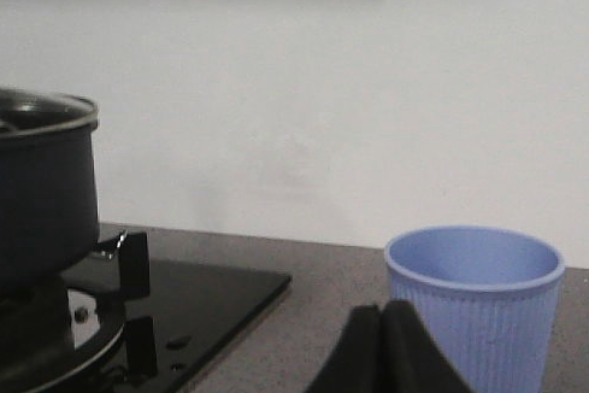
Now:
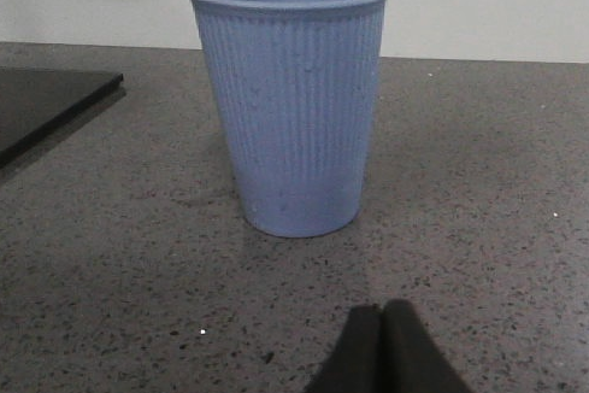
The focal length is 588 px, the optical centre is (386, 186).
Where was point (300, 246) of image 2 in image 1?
out of view
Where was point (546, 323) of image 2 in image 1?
out of view
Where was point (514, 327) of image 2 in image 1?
out of view
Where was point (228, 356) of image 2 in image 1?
out of view
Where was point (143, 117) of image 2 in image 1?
[308, 323]
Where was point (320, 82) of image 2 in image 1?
[501, 353]
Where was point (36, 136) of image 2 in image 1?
[220, 341]
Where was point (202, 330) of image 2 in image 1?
out of view
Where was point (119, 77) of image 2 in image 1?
[288, 279]
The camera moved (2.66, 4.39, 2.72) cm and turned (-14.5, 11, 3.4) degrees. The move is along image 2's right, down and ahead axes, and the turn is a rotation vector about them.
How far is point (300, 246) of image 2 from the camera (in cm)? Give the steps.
Same point in image 1: out of view, so can't triangulate
Depth ≈ 26.8 cm
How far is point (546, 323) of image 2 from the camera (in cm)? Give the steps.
Same point in image 1: out of view, so can't triangulate
Depth ≈ 22.5 cm
